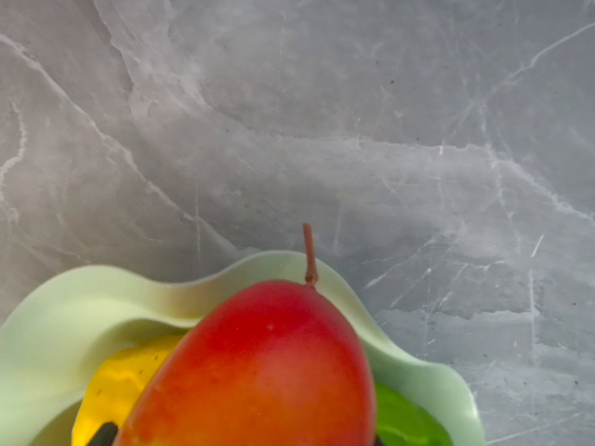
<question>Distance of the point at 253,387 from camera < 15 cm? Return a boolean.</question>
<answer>True</answer>
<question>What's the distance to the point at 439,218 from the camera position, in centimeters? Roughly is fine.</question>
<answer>19</answer>
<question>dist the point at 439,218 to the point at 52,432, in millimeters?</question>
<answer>200</answer>
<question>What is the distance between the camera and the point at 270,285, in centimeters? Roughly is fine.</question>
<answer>9</answer>
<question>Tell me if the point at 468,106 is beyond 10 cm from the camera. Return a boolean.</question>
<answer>True</answer>
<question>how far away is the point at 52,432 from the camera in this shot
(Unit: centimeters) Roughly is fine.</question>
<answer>14</answer>
